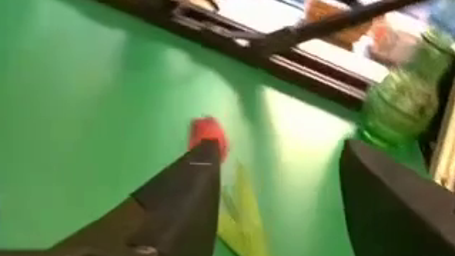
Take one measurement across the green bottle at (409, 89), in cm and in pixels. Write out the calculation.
True span: about 6.5 cm
Edges: (391, 71), (433, 113)
Apparent span = sqrt((433 - 391)^2 + (113 - 71)^2) = 59 px
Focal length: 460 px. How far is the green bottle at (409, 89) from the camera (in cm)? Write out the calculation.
Depth = focal length * true span / apparent span = 460 * 6.5 / 59 = 50.7 cm
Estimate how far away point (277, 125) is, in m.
0.488
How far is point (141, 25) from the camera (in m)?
0.570
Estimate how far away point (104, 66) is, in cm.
46.8
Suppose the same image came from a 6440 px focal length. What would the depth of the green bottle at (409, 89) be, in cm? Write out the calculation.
Depth = focal length * true span / apparent span = 6440 * 6.5 / 59 = 709.5 cm
